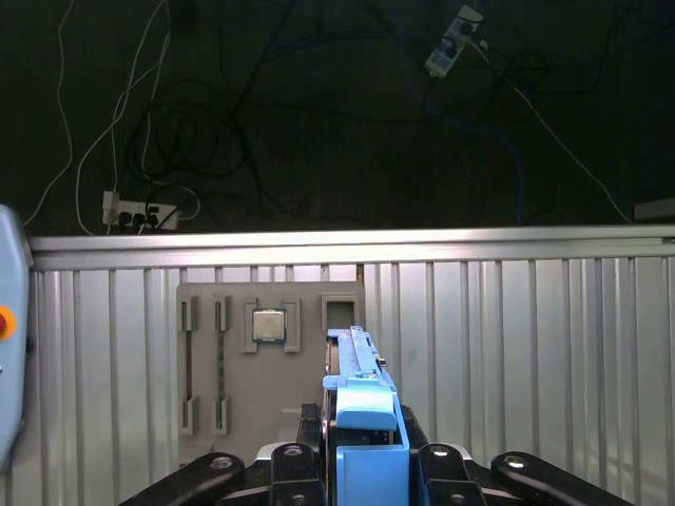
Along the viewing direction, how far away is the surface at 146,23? It's about 1.278 m away.
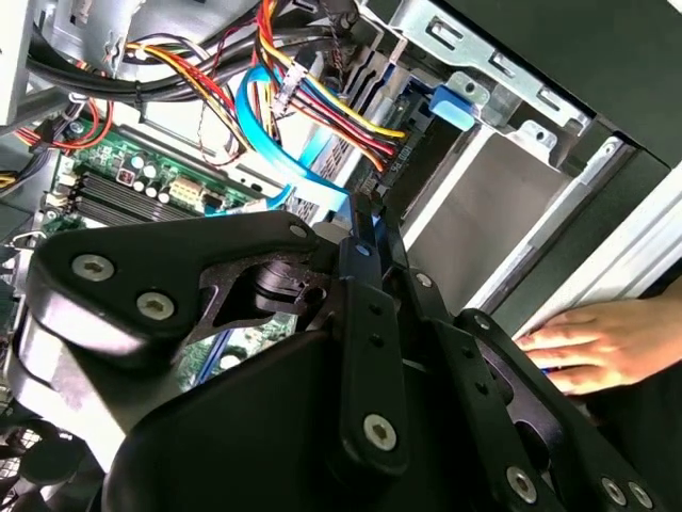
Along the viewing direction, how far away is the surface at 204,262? It's about 0.084 m away.
